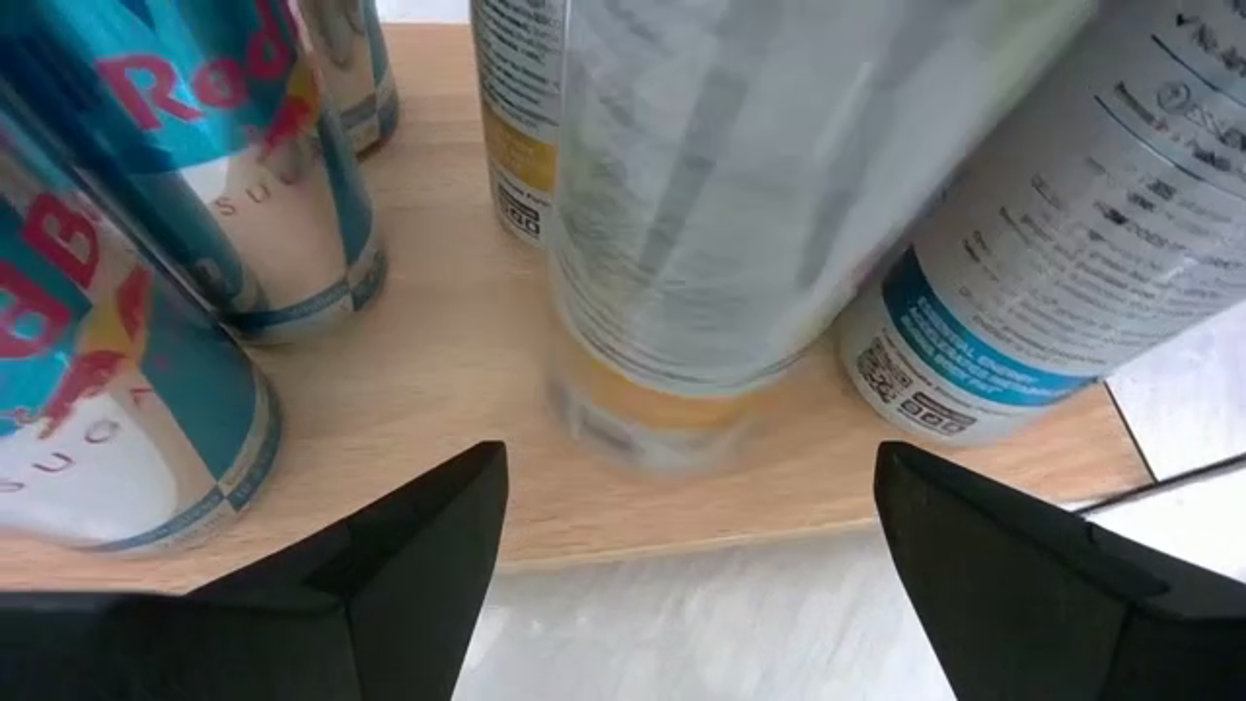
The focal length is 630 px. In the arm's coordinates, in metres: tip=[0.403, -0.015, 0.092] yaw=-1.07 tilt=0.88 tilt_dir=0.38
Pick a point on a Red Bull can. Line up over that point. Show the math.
Red Bull can: at (141, 417)
Going straight down, the gripper lands at: (642, 538)
Error right in the picture ~ -0.092 m
Error up in the picture ~ 0.006 m
Picture right, in the arm's axes = (cos(yaw), sin(yaw)) = (cos(-1.07), sin(-1.07)) = (0.480, -0.877)
Picture up, in the arm's axes = (-sin(yaw), cos(yaw)) = (0.877, 0.480)
Move = error right * picture right + error up * picture up = -0.092 * (0.480, -0.877) + 0.006 * (0.877, 0.480) = (-0.039, 0.084) m
Goal = tip + move = (0.403, -0.015) + (-0.039, 0.084) = (0.364, 0.069) m
Distance to move = sqrt((-0.039)**2 + 0.084**2) = 0.093 m
Lined up before the move (within 0.02 m)? 0.093 >= 0.02, so no
